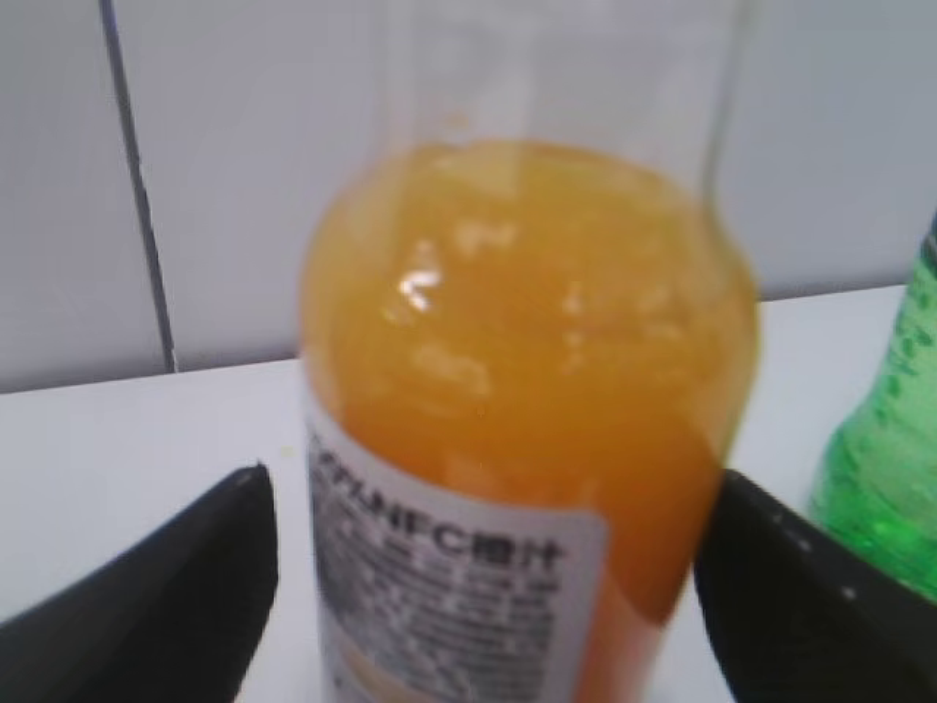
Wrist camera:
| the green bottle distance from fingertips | 4.5 in |
